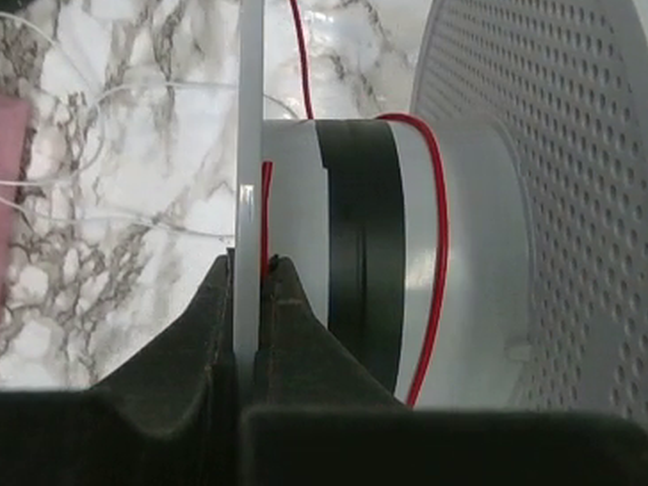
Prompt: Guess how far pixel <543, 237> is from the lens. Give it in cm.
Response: 14.9

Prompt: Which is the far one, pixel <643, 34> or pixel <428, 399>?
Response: pixel <428, 399>

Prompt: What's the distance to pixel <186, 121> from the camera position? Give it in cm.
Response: 41.9

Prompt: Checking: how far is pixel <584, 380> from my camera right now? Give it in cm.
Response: 13.1

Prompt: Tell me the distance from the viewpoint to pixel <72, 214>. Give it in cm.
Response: 44.8

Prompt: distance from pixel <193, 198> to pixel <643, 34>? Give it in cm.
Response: 35.1

